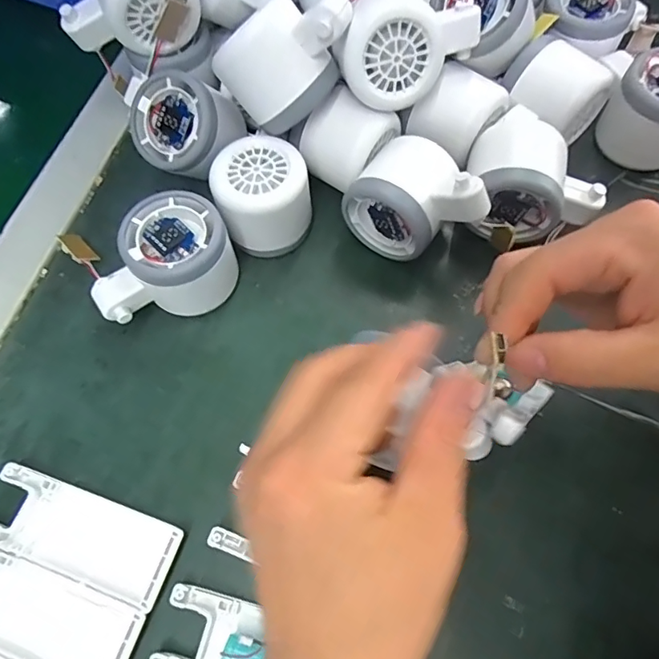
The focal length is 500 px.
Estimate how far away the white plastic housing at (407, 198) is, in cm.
30.2
